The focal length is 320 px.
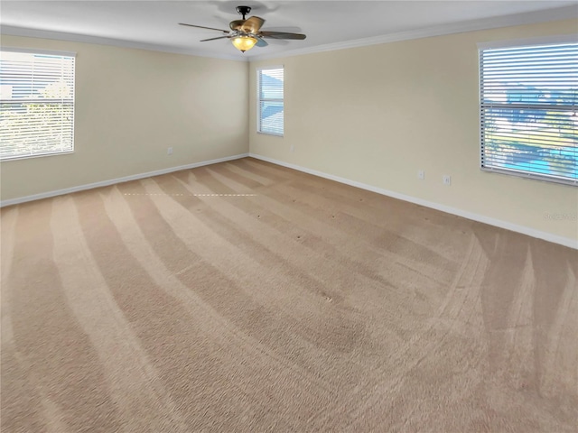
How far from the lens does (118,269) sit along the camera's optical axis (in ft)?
9.12

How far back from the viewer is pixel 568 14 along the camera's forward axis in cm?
296

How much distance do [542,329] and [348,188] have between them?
3460 millimetres

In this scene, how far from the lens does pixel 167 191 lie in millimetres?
4984

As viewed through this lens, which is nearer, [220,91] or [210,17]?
[210,17]

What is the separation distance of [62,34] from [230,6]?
112 inches

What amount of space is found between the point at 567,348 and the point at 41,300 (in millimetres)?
3541

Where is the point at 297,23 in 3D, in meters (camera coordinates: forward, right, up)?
(3.74, 0.10, 2.30)

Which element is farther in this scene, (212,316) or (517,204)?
(517,204)

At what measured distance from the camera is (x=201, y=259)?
296cm

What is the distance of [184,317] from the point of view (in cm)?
218

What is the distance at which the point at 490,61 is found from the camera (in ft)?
11.6

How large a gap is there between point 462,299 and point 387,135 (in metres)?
2.96

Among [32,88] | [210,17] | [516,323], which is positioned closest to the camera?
[516,323]

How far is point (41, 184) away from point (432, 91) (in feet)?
18.4

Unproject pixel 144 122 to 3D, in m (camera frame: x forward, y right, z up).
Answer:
(5.55, -2.55, 1.66)

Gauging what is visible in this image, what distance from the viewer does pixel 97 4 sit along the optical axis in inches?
121

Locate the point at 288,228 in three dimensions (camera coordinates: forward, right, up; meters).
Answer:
(3.67, -0.01, -0.14)

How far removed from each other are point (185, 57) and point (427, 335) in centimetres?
603

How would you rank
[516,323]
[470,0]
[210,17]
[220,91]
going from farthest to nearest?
[220,91] > [210,17] > [470,0] > [516,323]

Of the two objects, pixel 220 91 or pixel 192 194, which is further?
pixel 220 91

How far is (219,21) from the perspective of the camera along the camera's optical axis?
3629 mm

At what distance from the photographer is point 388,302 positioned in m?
2.35
